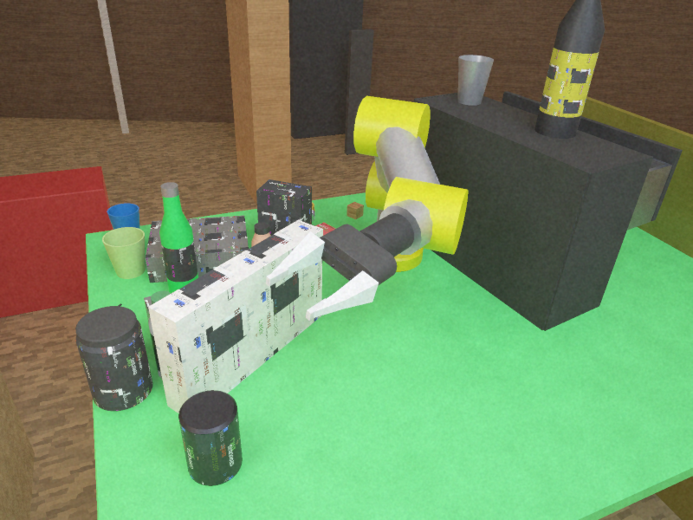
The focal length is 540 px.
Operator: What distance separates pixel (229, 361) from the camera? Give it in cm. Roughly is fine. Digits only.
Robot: 84
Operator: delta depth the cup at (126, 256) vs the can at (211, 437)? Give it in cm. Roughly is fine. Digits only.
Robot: 42
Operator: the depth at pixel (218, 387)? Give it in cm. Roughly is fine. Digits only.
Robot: 84
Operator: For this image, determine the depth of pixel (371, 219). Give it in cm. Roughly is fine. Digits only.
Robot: 139
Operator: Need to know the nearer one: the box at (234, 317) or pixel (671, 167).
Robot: box at (234, 317)
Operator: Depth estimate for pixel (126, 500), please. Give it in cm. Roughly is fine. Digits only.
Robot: 70
